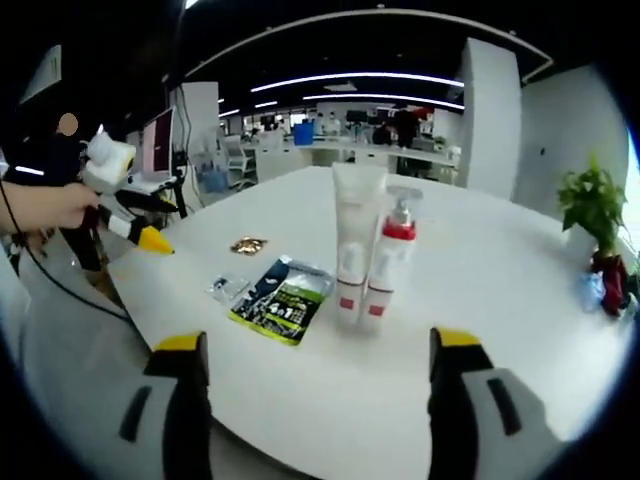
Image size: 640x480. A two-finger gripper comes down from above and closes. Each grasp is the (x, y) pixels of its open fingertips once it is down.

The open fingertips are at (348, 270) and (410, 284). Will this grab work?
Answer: No

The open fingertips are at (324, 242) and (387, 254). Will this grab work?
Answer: No

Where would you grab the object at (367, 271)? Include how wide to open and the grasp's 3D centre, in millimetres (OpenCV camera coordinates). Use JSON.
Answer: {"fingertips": [[324, 271], [408, 276]], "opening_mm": 87, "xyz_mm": [49, 36, 204]}

